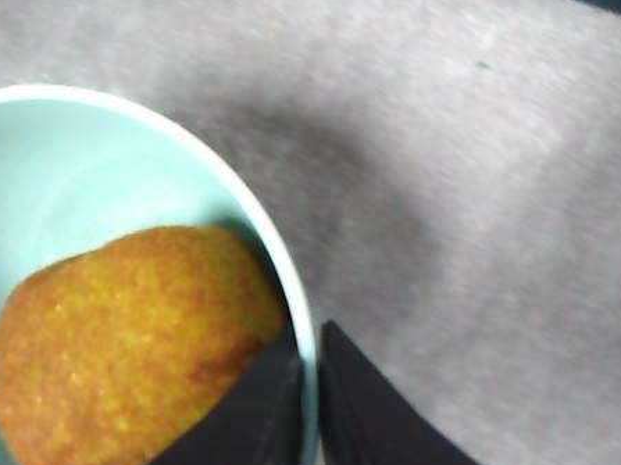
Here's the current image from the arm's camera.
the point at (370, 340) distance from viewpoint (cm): 16.2
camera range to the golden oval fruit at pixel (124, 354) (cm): 12.3
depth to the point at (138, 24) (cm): 18.9
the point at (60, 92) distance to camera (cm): 11.6
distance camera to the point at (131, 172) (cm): 15.2
